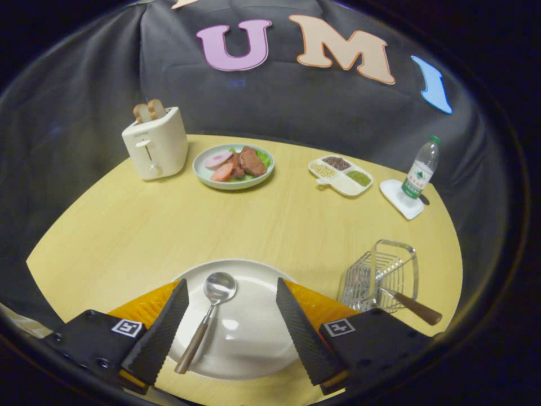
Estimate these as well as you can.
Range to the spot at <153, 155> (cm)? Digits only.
37.0
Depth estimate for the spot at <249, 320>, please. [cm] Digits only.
19.8
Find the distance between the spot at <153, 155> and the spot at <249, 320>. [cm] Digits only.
44.3
